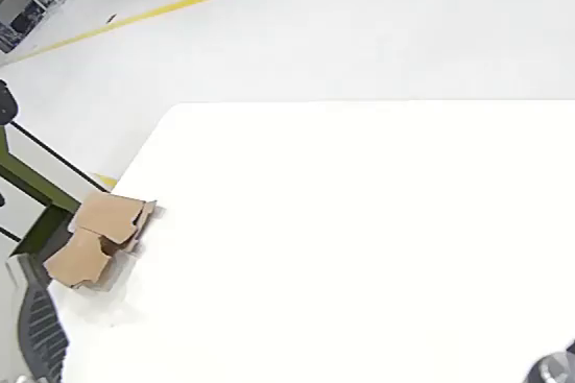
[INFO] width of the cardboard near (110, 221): 14 cm.
